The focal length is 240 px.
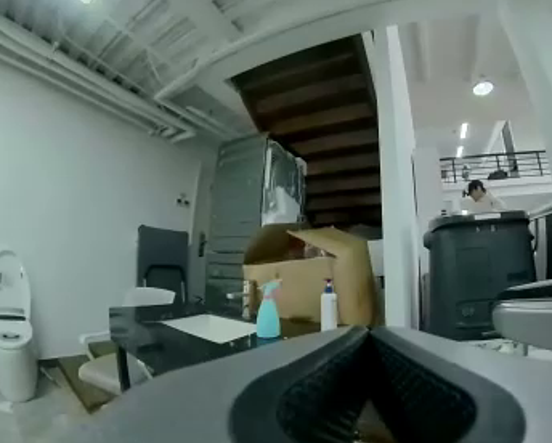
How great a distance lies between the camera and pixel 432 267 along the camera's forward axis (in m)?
1.051

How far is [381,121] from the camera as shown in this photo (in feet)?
3.826

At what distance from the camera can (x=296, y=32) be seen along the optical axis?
146.4 centimetres

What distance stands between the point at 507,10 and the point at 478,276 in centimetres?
151.7

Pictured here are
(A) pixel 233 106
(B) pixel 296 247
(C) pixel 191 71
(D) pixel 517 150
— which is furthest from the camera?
(D) pixel 517 150

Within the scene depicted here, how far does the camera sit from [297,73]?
191.4cm

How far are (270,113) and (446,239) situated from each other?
6.578 feet

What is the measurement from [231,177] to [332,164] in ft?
3.963

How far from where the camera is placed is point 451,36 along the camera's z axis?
265.3 centimetres

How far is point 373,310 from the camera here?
3.855ft

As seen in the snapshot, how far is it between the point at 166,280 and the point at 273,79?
7.854 feet

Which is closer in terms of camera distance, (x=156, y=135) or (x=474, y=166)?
(x=156, y=135)

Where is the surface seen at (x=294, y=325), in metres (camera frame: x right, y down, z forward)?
(0.060, 0.431, 0.986)

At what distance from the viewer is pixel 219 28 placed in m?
1.606

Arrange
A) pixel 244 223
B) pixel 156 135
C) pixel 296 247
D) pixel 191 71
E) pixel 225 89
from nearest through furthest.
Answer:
pixel 296 247
pixel 244 223
pixel 191 71
pixel 225 89
pixel 156 135

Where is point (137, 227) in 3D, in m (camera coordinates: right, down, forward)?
(-1.560, 0.069, 2.760)

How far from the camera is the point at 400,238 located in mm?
1023

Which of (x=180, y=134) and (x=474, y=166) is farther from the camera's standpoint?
(x=474, y=166)

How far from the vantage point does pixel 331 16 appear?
1272 millimetres

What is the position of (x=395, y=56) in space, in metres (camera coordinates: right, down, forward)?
(0.772, -1.200, 1.370)

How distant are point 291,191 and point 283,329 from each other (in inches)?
45.49

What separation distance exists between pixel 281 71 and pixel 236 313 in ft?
6.346

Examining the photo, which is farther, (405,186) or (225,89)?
(225,89)
